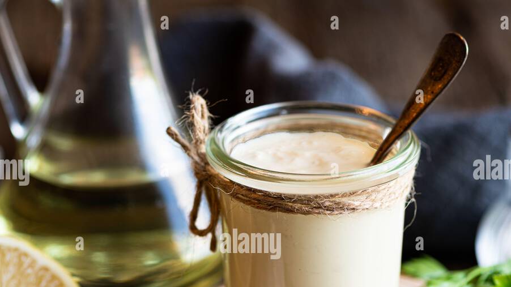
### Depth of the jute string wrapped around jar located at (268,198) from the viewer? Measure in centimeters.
Maybe 39.6 cm.

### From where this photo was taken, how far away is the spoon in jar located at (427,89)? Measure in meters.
Depth: 0.401 m.

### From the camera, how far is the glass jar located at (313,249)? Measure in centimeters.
40.3 cm or so.

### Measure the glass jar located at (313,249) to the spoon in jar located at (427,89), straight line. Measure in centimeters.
6.0 cm

